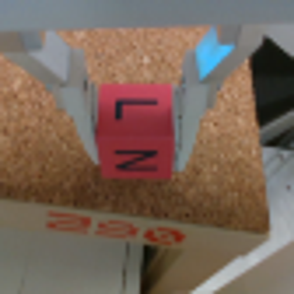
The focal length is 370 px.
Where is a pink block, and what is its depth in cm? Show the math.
Position in the image: (134, 131)
Opposite edges: (96, 131), (173, 131)
Size in pixels = 173 − 96 = 77 px
Physical size ≈ 3.9 cm
Depth = focal length × physical size / size in pixels = 370 × 3.9 / 77 = 18.7 cm
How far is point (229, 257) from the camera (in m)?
0.24
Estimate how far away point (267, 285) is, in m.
0.30
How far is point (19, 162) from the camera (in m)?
0.20
